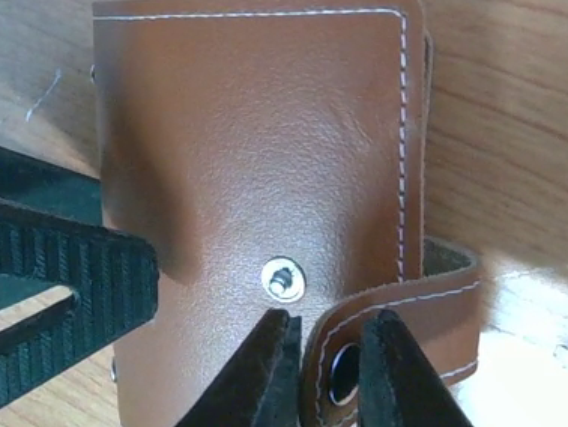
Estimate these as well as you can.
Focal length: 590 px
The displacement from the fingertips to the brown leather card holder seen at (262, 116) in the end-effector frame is 13 mm left, 28 mm up and 23 mm forward.
